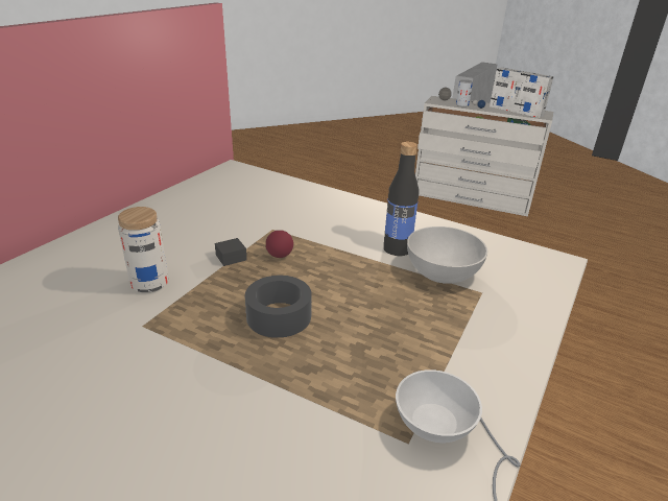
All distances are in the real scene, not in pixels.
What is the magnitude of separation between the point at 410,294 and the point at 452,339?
13.4cm

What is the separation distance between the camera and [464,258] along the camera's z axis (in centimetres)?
103.2

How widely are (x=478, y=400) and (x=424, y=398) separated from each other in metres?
0.079

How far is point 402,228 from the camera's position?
1034 millimetres

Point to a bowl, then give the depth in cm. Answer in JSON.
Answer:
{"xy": [437, 405], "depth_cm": 72.2}

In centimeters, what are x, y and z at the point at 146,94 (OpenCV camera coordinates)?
(-42.7, -35.6, 117.3)

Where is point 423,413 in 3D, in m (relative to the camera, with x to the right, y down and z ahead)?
(0.123, 0.225, 0.709)

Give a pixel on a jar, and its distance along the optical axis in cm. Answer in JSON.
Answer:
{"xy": [143, 248], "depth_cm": 87.9}

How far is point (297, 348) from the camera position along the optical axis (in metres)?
0.820

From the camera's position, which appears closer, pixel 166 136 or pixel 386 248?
pixel 386 248

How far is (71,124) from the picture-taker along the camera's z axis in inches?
40.81

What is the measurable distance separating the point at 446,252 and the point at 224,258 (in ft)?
1.464

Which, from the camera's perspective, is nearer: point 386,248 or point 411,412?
point 411,412

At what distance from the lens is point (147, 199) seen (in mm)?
1253

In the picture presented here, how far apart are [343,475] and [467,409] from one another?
19.2 cm

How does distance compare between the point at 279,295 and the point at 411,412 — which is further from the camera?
the point at 279,295

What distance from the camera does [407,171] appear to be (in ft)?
3.235

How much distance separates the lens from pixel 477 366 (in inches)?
31.38

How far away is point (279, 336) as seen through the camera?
838 mm
